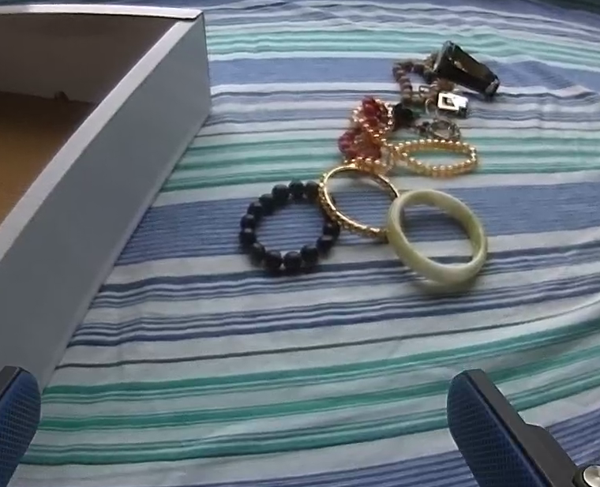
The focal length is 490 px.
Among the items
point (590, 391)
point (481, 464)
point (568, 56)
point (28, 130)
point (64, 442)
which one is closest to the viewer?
point (481, 464)

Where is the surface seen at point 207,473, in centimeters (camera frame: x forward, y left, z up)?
(23.6, 4.7, -12.3)

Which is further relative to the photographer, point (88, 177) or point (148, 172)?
point (148, 172)

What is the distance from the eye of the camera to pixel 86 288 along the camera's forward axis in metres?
0.286

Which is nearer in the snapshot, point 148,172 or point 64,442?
point 64,442

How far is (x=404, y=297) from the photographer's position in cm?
31.6

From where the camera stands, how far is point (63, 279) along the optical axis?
0.840 feet

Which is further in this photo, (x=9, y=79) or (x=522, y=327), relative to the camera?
(x=9, y=79)

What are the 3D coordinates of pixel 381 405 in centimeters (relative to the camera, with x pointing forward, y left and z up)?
(26.9, -4.9, -9.3)

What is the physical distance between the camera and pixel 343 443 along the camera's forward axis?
0.832 feet

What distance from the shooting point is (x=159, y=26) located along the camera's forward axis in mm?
350

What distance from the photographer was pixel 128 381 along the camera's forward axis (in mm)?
266

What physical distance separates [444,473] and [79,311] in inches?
9.44

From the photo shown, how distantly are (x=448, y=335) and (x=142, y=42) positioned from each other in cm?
32.4

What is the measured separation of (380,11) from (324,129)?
27.6 cm

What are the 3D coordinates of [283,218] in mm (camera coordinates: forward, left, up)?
(353, 12, 18)

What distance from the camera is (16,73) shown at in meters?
0.419

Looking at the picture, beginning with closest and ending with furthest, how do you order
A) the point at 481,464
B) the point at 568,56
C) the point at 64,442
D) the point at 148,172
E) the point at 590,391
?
the point at 481,464
the point at 64,442
the point at 590,391
the point at 148,172
the point at 568,56

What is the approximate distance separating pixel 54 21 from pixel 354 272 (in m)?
0.335

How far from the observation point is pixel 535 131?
17.41 inches

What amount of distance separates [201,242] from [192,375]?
0.099m

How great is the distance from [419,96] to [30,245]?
14.90 inches

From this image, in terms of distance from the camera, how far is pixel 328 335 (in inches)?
11.63
